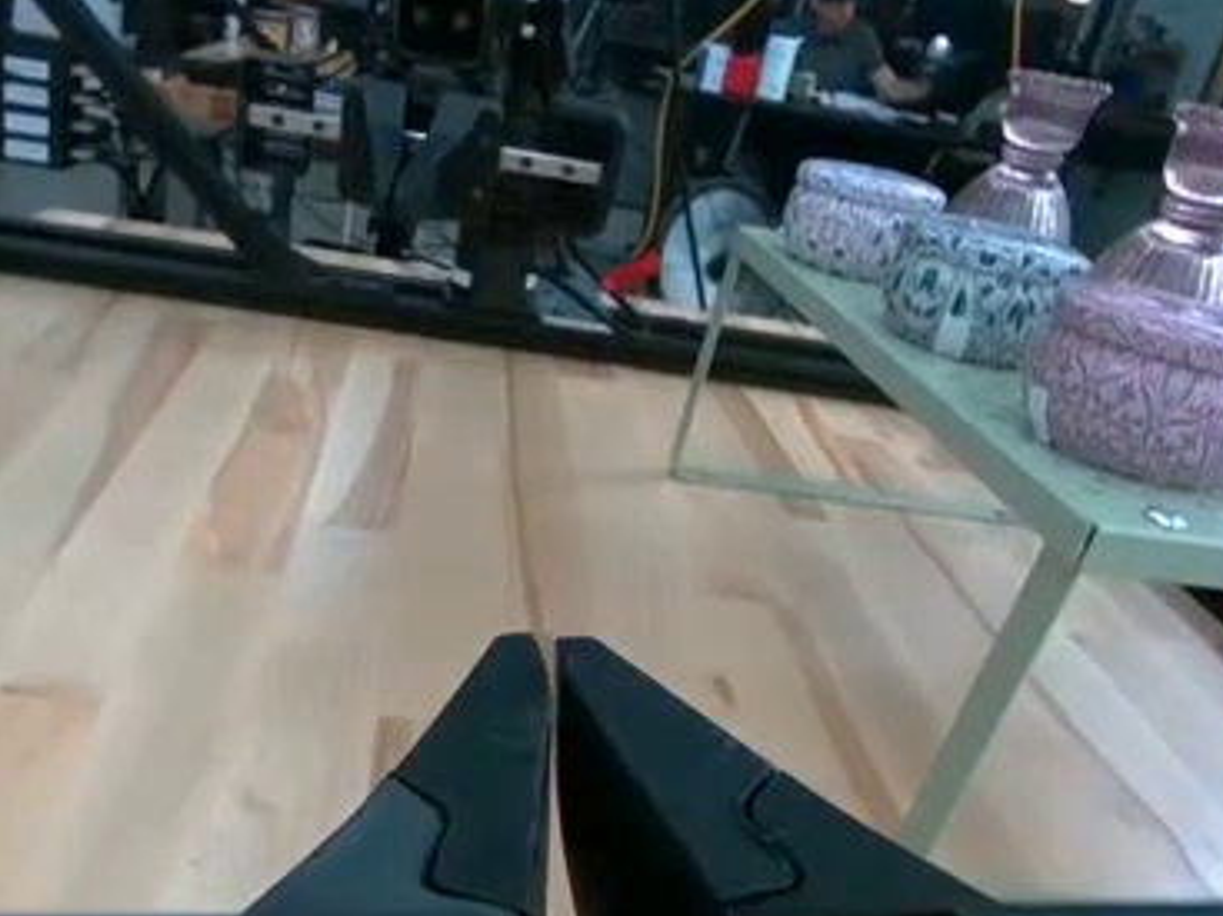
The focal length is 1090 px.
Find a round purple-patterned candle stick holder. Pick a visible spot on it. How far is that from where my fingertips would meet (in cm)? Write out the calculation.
Where the fingertips would meet: pixel (575, 696), depth: about 10.9 cm
Round purple-patterned candle stick holder: pixel (1164, 381), depth: about 26.6 cm
Ahead = object depth - fingertip depth = 26.6 - 10.9 = 15.7 cm
Right of the fingertips: about 16.1 cm
Down from the fingertips: about -5.1 cm
Total distance = sqrt(ahead^2 + right^2 + down^2) = sqrt(15.7^2 + 16.1^2 + (-5.1)^2) = 23.1 cm
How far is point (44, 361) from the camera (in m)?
0.593
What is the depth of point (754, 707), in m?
0.406
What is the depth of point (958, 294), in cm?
35.6
